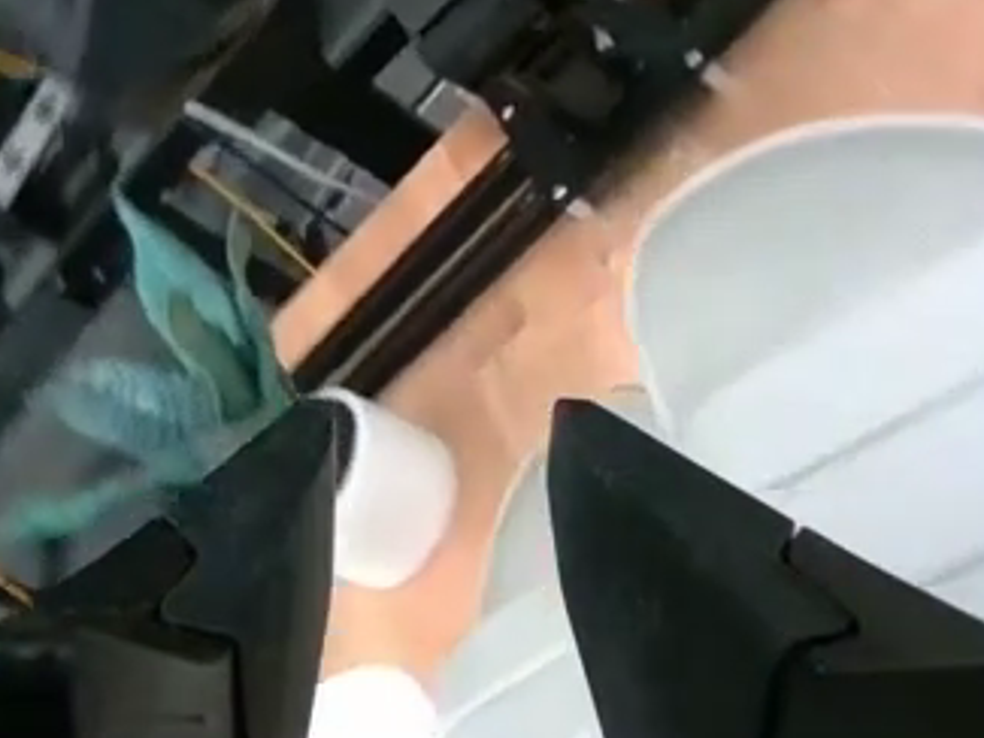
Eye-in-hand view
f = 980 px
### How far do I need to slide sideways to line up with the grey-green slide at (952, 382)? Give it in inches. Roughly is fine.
3 in right.

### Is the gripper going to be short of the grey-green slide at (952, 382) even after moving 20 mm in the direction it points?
Yes.

